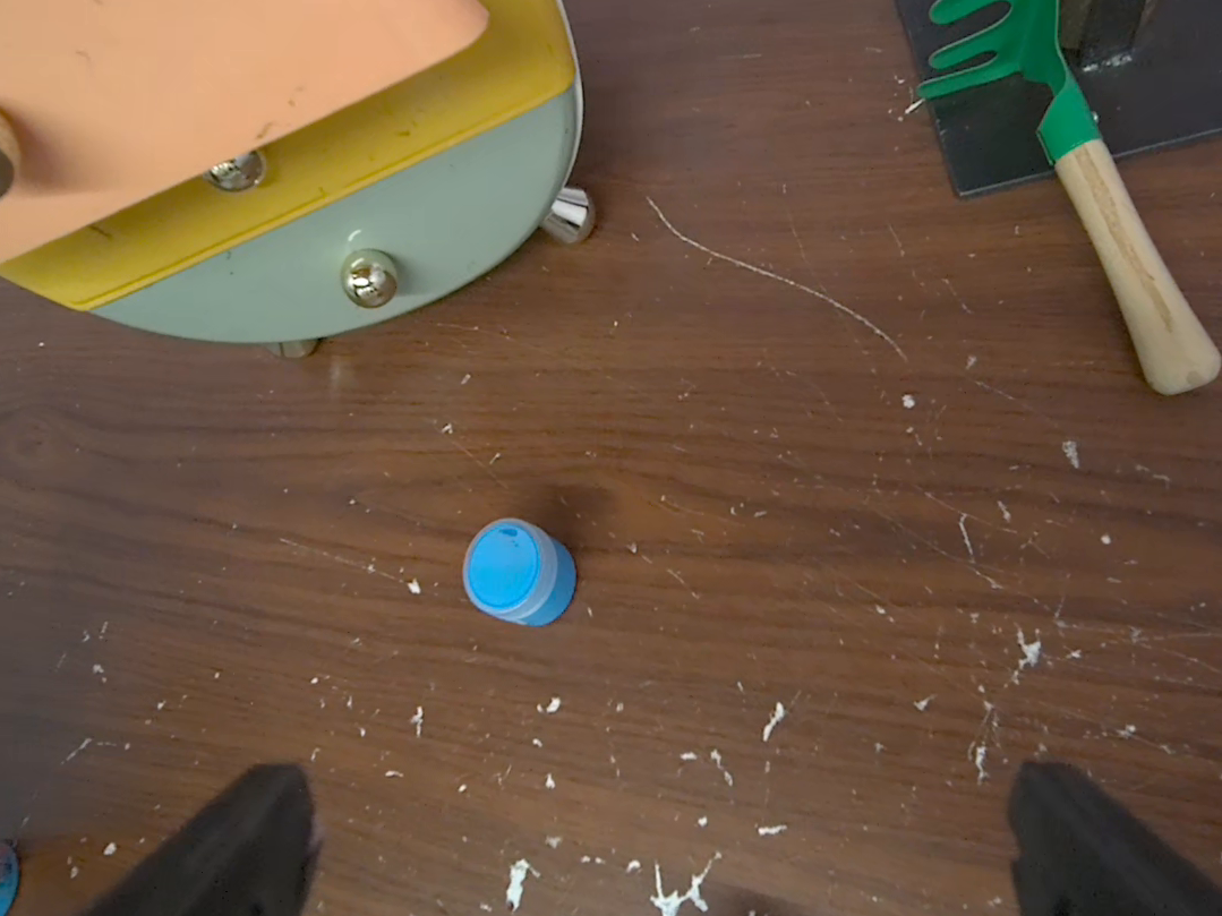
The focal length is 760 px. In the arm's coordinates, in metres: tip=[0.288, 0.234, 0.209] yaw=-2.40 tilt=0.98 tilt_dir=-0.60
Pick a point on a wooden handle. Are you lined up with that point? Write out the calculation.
Wooden handle: pixel (1177, 357)
Where the gripper would land if it went straight down: (800, 807)
Error right in the image ≈ 0.141 m
Error up in the image ≈ 0.130 m
Image right, in the arm's axes = (cos(yaw), sin(yaw)) = (cos(-2.40), sin(-2.40)) = (-0.737, -0.675)
Image up, in the arm's axes = (-sin(yaw), cos(yaw)) = (0.675, -0.737)
Move = error right · image right + error up · image up = 0.141 · (-0.737, -0.675) + 0.130 · (0.675, -0.737) = (-0.016, -0.191) m
Goal = tip + move = (0.288, 0.234) + (-0.016, -0.191) = (0.272, 0.043) m
Length of the move = √((-0.016)² + (-0.191)²) = 0.192 m
Lined up (within 0.02 m)? 0.192 ≥ 0.02, so no
